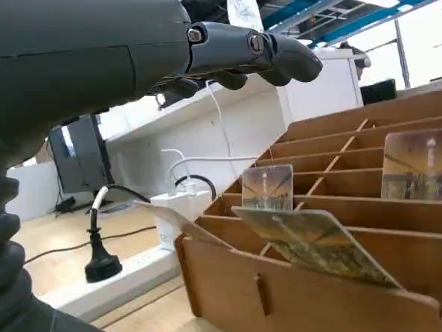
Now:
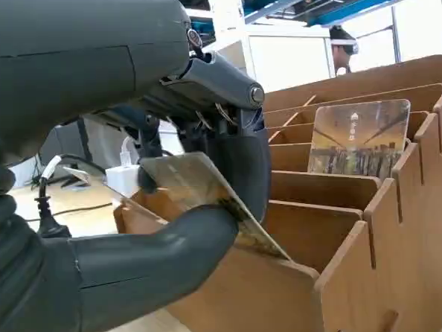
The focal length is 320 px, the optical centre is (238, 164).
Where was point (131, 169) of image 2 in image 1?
[179, 197]
